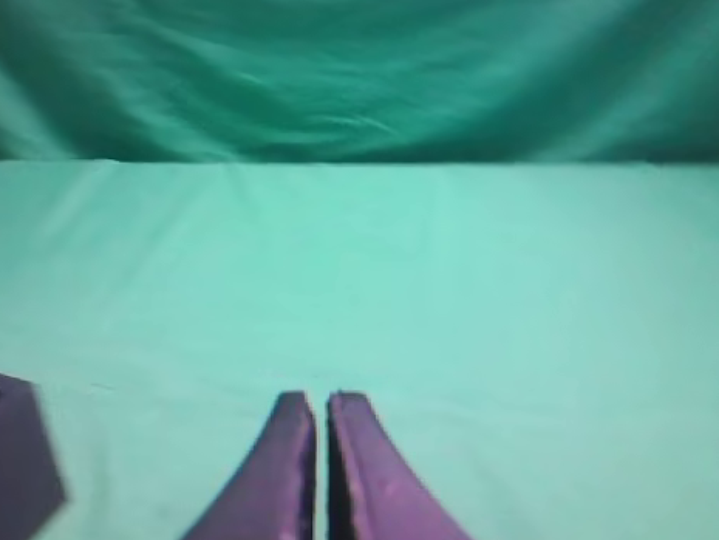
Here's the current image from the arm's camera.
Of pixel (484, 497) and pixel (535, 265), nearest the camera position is pixel (484, 497).
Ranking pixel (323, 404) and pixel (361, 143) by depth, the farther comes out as pixel (361, 143).
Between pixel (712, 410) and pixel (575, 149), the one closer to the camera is pixel (712, 410).
